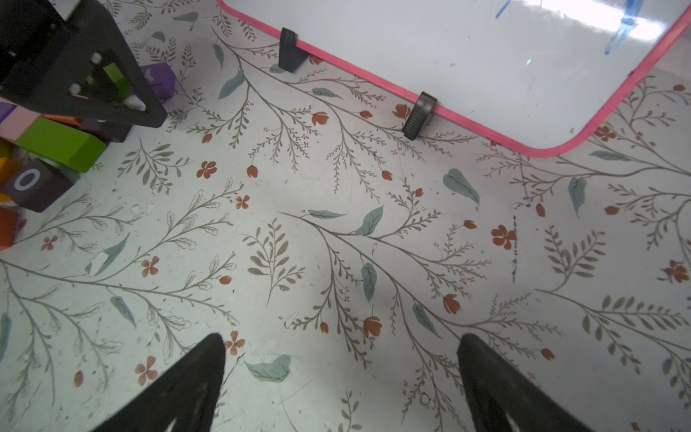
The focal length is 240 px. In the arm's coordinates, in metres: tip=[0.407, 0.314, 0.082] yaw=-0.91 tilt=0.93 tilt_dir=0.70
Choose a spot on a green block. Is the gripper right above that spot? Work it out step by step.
Green block: at (73, 156)
Going straight down, the gripper lands at: (348, 347)
Offset right in the picture ≈ -0.223 m
Offset up in the picture ≈ 0.127 m
Picture right, in the arm's axes = (cos(yaw), sin(yaw)) = (cos(-0.91), sin(-0.91)) = (0.614, -0.790)
Picture up, in the arm's axes = (-sin(yaw), cos(yaw)) = (0.790, 0.614)
Move = offset right × picture right + offset up × picture up = -0.223 × (0.614, -0.790) + 0.127 × (0.790, 0.614) = (-0.037, 0.254) m
Target = tip + move = (0.407, 0.314) + (-0.037, 0.254) = (0.370, 0.568) m
Length of the move = √((-0.037)² + 0.254²) = 0.257 m
Lined up (within 0.02 m)? 0.257 ≥ 0.02, so no
